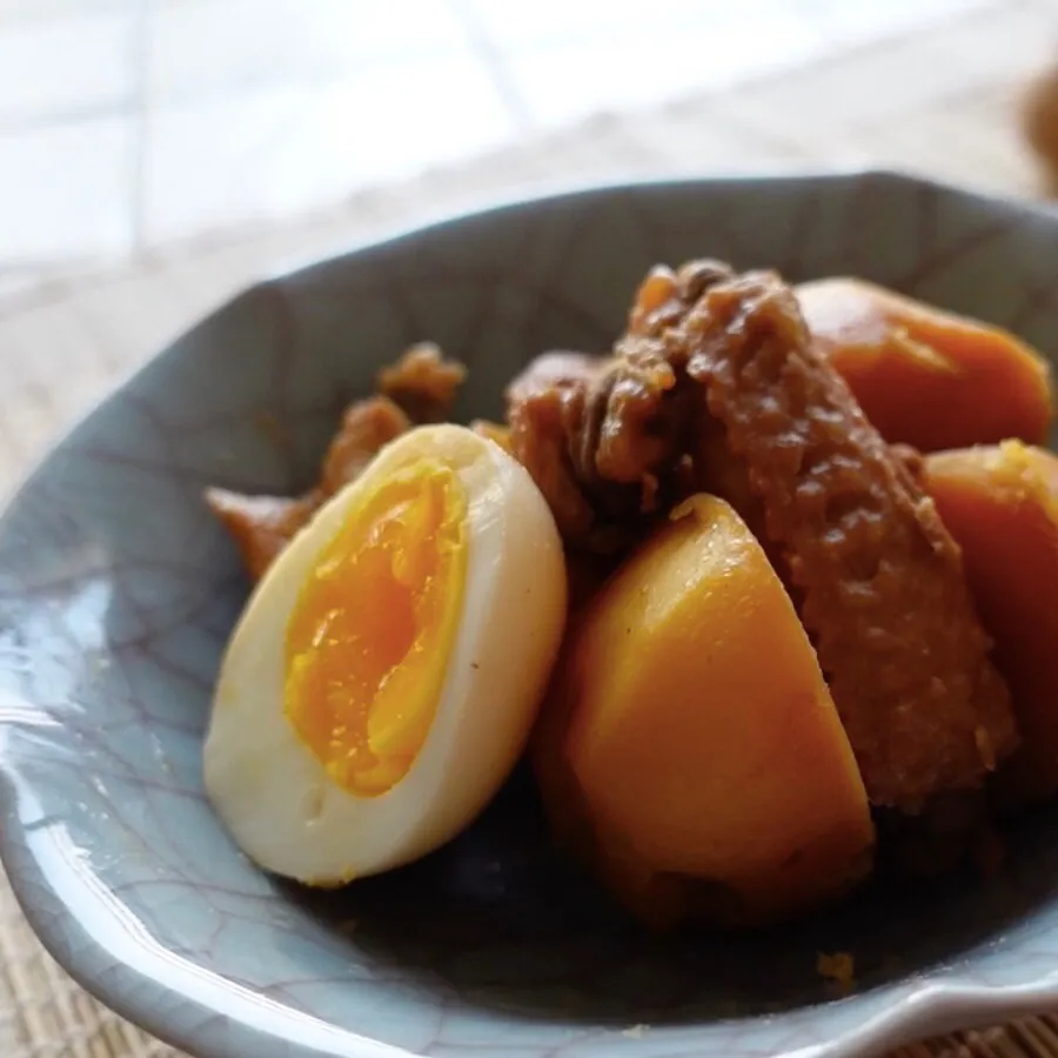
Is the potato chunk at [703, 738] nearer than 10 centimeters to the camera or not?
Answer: no
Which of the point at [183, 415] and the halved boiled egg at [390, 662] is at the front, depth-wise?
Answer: the halved boiled egg at [390, 662]
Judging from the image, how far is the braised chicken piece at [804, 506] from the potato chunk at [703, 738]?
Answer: 2.9 centimeters
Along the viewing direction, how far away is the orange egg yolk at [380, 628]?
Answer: 23.8 centimeters
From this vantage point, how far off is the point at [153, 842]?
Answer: 23.2 centimeters
